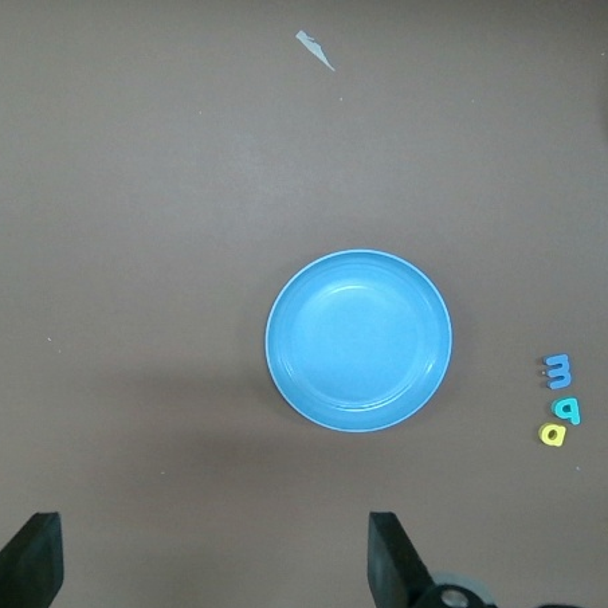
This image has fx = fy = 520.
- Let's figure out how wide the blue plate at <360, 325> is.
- 19.6 cm
